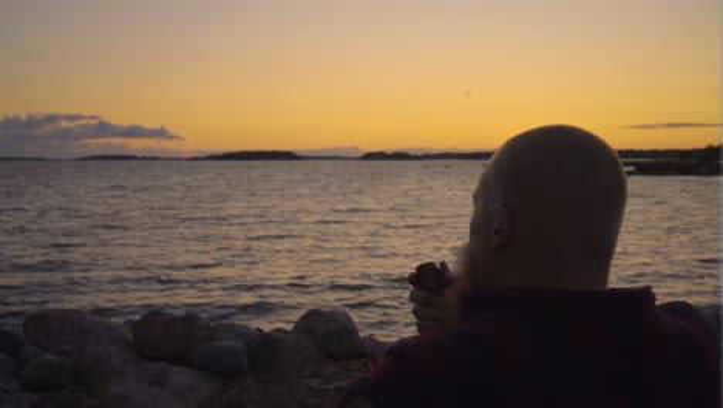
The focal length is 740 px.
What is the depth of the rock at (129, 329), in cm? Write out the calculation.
Endpoints: (131, 318), (131, 344)
Physical span ≈ 33.8 cm
Span in pixels = 344 - 318 = 26 px
Distance = focal length * physical span / span in pixels = 740 * 33.8 / 26 = 962.0 cm
